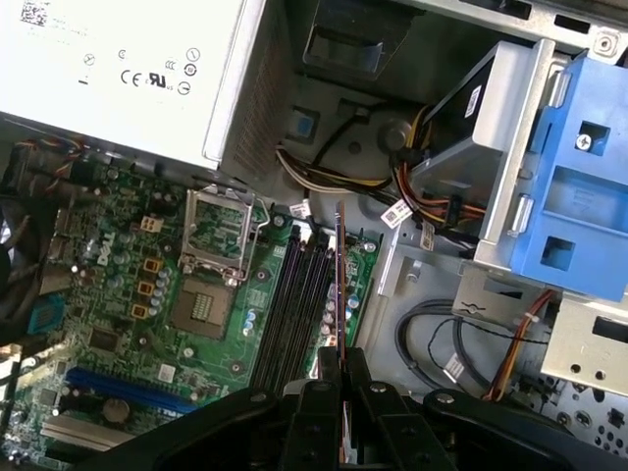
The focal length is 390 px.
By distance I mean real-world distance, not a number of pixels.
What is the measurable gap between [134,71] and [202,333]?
200 millimetres

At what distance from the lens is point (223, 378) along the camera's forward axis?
30.0cm

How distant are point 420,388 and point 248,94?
0.256m

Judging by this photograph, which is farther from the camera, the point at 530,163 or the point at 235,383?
the point at 235,383

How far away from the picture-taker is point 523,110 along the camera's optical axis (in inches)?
5.65

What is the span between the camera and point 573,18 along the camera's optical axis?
14.0 centimetres

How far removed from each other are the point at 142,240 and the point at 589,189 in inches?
11.03

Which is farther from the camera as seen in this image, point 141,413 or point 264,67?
point 141,413

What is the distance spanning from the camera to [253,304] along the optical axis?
0.297 metres

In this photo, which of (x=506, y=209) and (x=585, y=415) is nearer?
(x=506, y=209)

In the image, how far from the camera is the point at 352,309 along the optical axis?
11.65 inches

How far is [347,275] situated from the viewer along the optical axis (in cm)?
29.6

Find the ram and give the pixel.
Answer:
(339, 280)

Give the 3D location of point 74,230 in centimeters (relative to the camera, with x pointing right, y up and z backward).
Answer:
(-18.6, 0.7, -29.7)

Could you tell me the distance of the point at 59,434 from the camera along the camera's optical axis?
0.292 meters

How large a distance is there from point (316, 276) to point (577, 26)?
8.14 inches

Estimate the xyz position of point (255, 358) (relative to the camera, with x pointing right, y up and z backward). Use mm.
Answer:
(-46, -92, -300)

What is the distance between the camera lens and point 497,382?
25.4 cm
